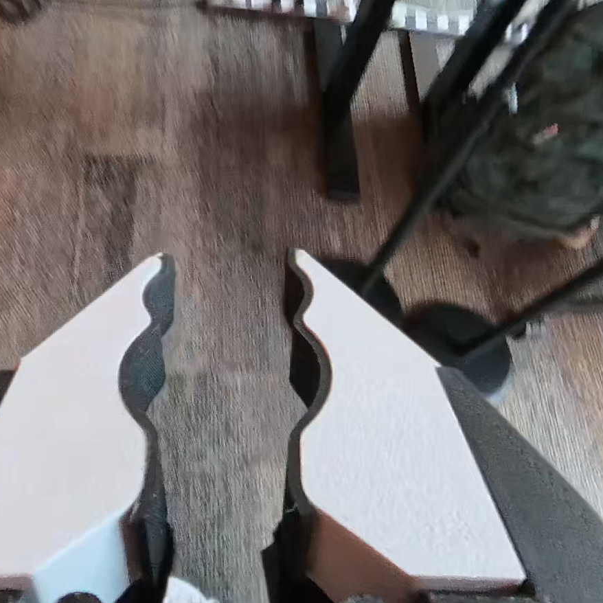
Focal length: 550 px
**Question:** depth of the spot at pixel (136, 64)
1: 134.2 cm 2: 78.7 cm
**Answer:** 1: 134.2 cm

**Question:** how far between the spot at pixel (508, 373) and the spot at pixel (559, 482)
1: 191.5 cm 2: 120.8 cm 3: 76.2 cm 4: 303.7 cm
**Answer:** 2: 120.8 cm

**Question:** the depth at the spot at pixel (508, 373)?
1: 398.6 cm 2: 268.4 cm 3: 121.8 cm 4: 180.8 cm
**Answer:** 3: 121.8 cm

